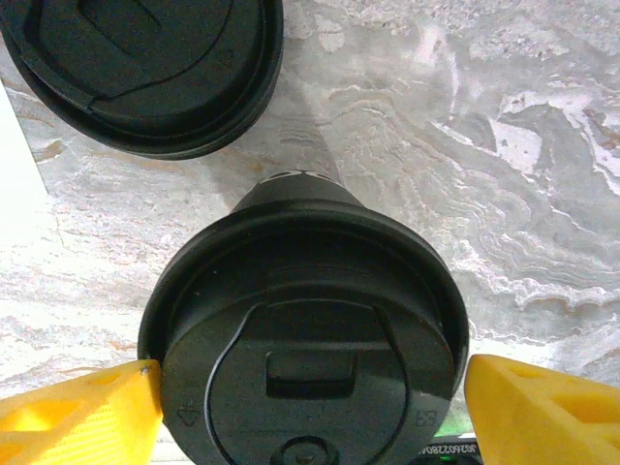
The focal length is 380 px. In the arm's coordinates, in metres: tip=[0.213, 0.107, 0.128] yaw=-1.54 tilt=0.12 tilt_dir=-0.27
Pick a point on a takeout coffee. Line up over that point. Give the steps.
Takeout coffee: pixel (306, 321)
Spot straight below the gripper: (315, 376)
Error right in the image: about -0.001 m
Error up in the image: about 0.023 m
Image right, in the arm's axes = (cos(yaw), sin(yaw)) = (cos(-1.54), sin(-1.54)) = (0.031, -1.000)
Image up, in the arm's axes = (-sin(yaw), cos(yaw)) = (1.000, 0.031)
Move = error right * image right + error up * image up = -0.001 * (0.031, -1.000) + 0.023 * (1.000, 0.031) = (0.023, 0.002) m
Target = tip + move = (0.213, 0.107) + (0.023, 0.002) = (0.236, 0.109) m
Distance to move = sqrt(0.023^2 + 0.002^2) = 0.023 m
Lined up before moving (within 0.02 m)? 0.023 >= 0.02, so no
